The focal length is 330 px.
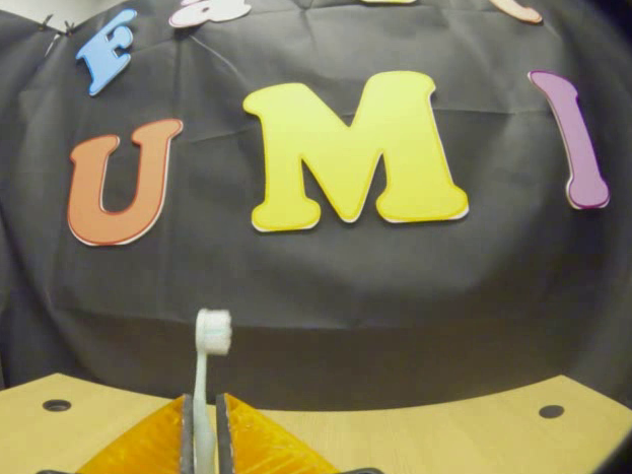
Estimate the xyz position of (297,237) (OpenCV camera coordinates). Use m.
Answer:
(-0.032, 0.000, 0.586)

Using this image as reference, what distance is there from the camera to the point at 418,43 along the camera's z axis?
0.608m

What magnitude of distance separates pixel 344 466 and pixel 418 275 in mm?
349

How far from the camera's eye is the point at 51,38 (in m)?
0.937

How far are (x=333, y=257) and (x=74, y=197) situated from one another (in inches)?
27.05

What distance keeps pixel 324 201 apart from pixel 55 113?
101.6 cm

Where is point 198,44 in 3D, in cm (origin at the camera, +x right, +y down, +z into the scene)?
(-26.9, -61.8, 72.7)

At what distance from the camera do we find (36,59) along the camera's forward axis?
875 mm

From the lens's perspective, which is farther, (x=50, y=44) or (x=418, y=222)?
(x=50, y=44)

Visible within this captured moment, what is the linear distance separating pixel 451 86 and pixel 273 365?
27.94 inches

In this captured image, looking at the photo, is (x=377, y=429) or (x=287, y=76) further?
(x=287, y=76)

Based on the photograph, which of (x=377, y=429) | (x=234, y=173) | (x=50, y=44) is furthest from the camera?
(x=50, y=44)

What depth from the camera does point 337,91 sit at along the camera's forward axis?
0.625 m

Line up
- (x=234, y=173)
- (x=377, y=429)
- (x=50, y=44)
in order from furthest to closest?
1. (x=50, y=44)
2. (x=234, y=173)
3. (x=377, y=429)

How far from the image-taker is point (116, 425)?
14.38 inches

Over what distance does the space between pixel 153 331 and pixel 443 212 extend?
0.605 meters

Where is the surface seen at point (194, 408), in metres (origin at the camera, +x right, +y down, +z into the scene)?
(-0.047, 0.084, 0.116)

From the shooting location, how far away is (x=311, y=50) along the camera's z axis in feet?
2.153

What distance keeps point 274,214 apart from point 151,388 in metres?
0.473

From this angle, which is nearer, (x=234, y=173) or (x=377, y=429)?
(x=377, y=429)

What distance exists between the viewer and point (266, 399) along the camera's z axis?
1.744ft

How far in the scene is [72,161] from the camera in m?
0.734

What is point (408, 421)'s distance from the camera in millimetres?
456
